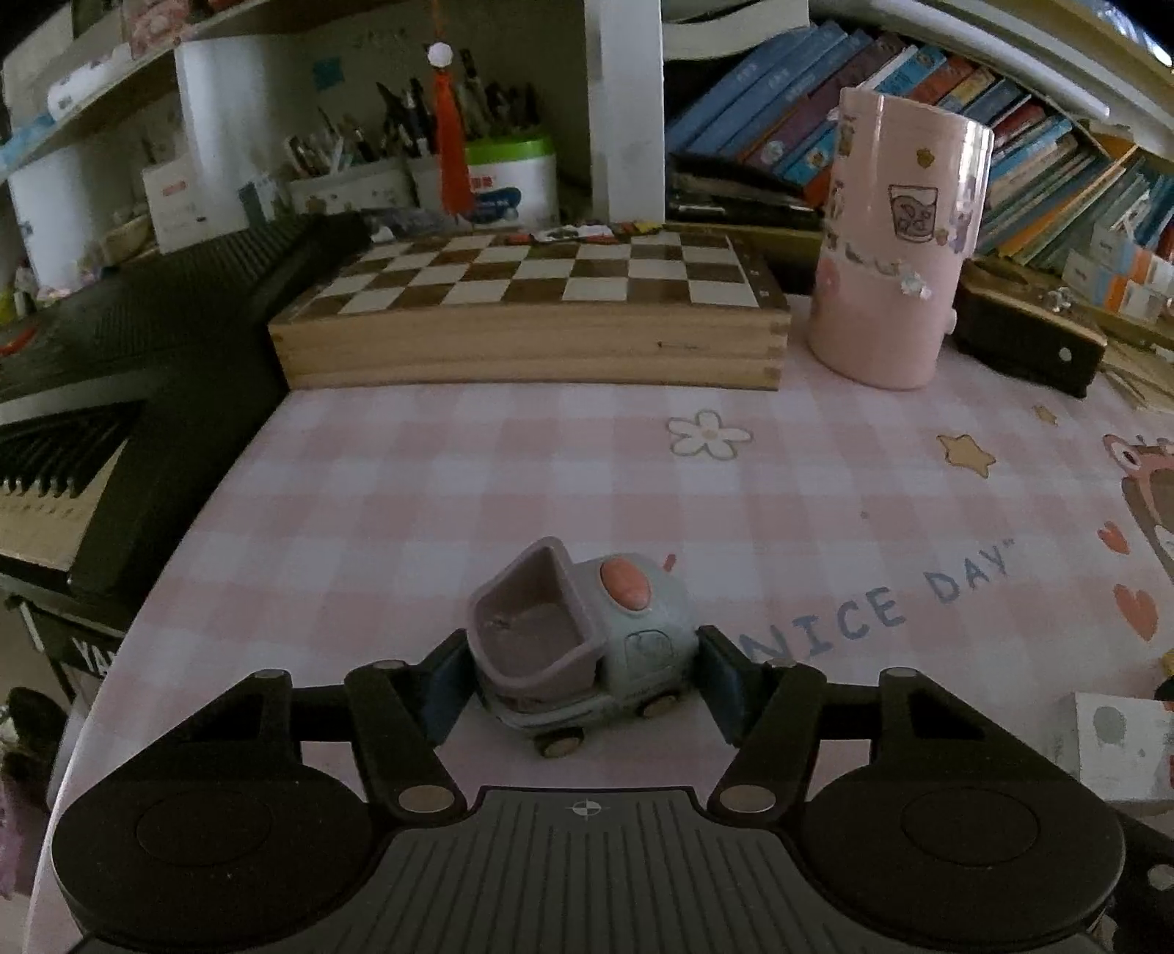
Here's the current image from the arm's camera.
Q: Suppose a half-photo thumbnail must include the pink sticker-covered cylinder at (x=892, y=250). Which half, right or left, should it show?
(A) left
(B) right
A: B
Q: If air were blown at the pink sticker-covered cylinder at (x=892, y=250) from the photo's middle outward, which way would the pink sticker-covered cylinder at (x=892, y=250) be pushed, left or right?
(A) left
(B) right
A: B
